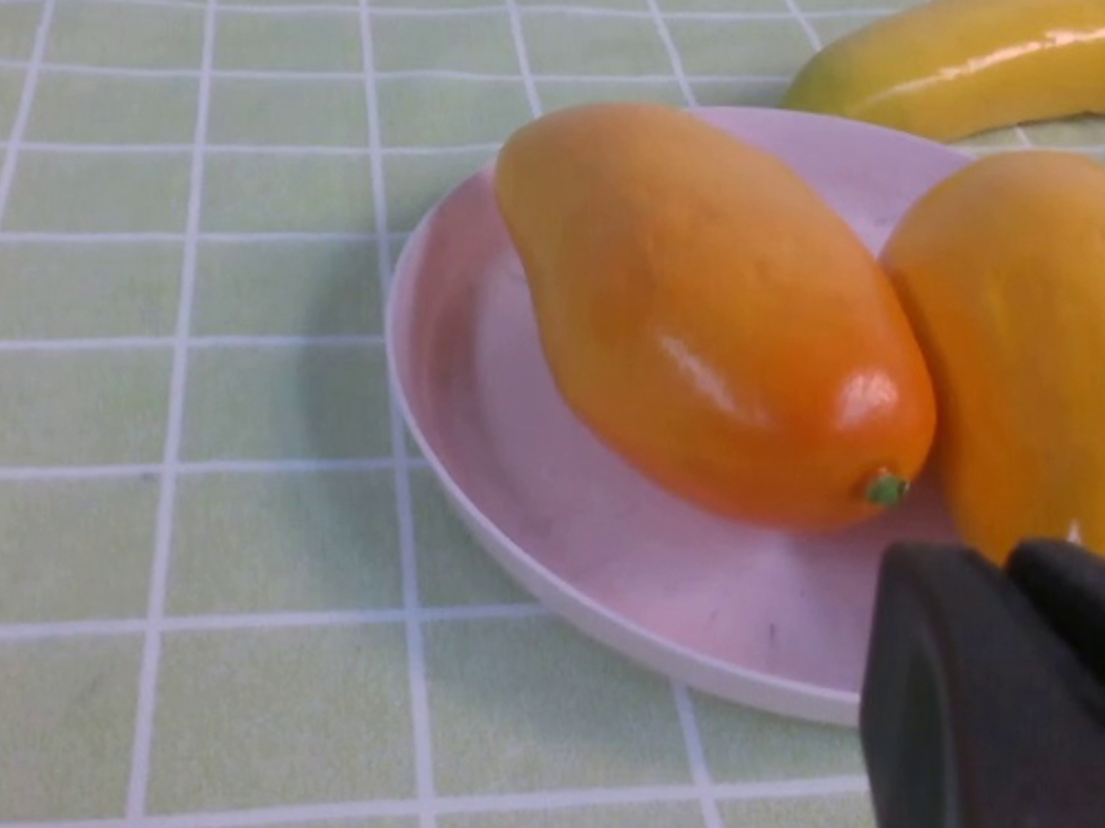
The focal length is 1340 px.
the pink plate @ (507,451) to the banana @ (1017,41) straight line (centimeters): 20.9
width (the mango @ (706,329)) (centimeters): 6.8
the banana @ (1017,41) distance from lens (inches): 15.3
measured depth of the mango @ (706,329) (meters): 0.239
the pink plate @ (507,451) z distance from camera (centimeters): 29.1
